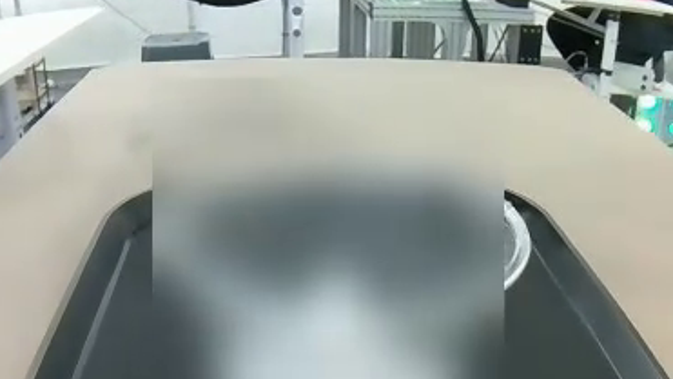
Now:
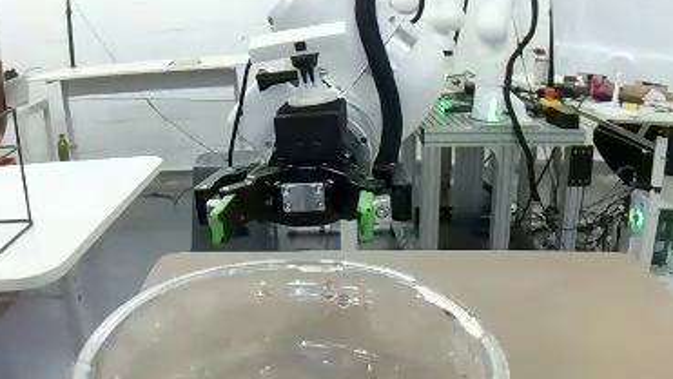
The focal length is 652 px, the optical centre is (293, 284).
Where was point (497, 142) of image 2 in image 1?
[446, 18]
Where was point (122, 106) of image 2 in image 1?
out of view
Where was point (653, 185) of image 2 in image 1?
[604, 69]
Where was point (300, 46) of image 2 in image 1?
out of view
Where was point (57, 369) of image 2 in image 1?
hidden
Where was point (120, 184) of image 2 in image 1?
[57, 26]
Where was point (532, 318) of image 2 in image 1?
[454, 98]
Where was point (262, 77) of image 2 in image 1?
out of view
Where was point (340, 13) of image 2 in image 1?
out of view
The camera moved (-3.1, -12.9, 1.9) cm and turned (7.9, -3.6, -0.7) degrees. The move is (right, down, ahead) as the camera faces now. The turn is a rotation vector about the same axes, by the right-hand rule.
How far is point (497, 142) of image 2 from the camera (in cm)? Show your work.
Match in image 1: (446, 18)
Lens distortion: too large to triangulate
Estimated depth ≈ 214.1 cm
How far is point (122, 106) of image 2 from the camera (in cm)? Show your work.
Match in image 1: out of view, so can't triangulate
Estimated depth ≈ 365.7 cm
